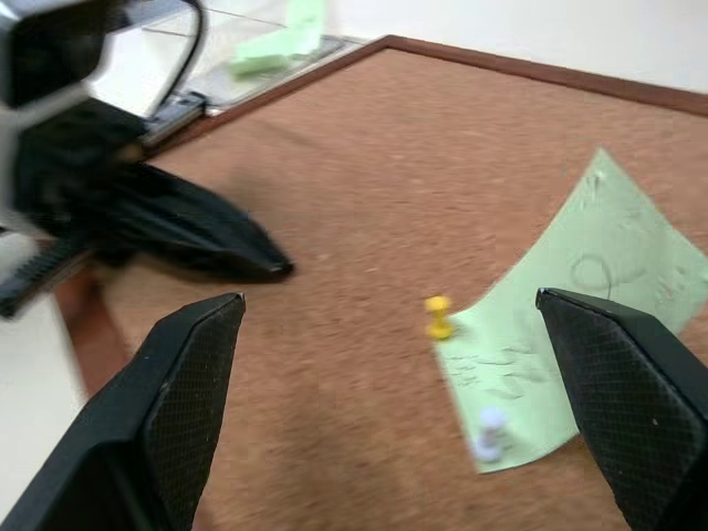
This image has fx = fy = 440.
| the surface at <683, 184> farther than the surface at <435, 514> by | 6.7 cm |
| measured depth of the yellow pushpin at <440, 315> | 13.3 cm |
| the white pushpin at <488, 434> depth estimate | 11.2 cm |
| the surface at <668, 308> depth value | 11.8 cm |
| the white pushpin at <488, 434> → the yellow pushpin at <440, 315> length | 3.6 cm |
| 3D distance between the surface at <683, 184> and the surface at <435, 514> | 15.8 cm |
